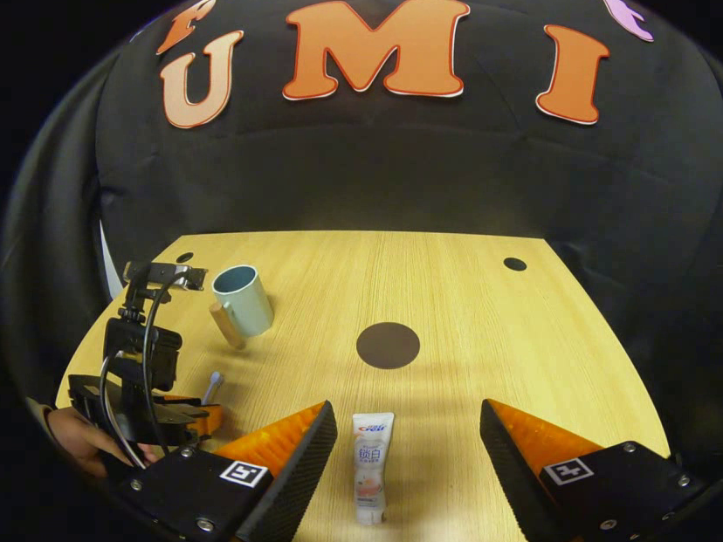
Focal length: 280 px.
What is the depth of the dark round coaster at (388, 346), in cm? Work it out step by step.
True size ~ 8.5 cm
Opposite edges: (356, 345), (419, 345)
Apparent size = 419 - 356 = 63 px
Depth = focal length * true size / apparent size = 280 * 8.5 / 63 = 37.8 cm
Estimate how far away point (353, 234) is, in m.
0.65
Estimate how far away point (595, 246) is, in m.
0.58
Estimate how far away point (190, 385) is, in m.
0.29
